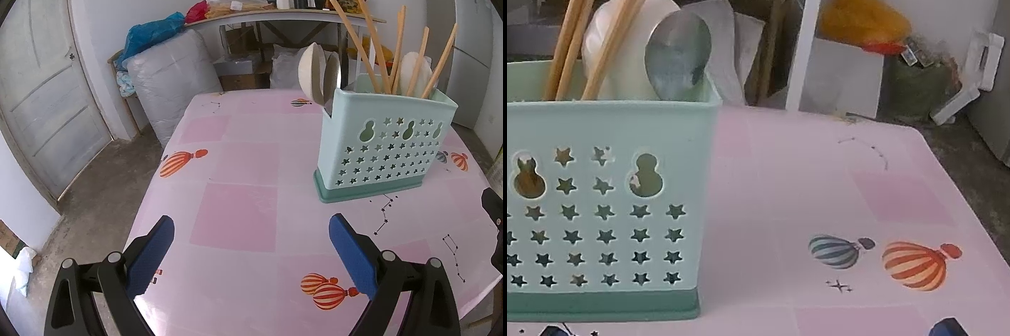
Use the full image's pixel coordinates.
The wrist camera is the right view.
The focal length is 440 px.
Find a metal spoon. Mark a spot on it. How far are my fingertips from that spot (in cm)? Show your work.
Where the fingertips would meet: pixel (749, 328), depth ≈ 12.9 cm
Metal spoon: pixel (680, 57), depth ≈ 20.4 cm
Forward = object depth − fingertip depth = 20.4 − 12.9 = 7.5 cm
Right of the fingertips ≈ -3.3 cm
Down from the fingertips ≈ -11.0 cm
Straight-line distance = √(forward² + right² + down²) = √(7.5² + (-3.3)² + (-11.0)²) = 13.7 cm
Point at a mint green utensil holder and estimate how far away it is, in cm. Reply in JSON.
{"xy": [553, 204], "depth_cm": 20.7}
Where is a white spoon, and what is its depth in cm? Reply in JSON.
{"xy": [641, 26], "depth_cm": 21.2}
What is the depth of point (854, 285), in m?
0.323
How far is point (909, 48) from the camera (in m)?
1.751
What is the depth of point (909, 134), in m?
0.587
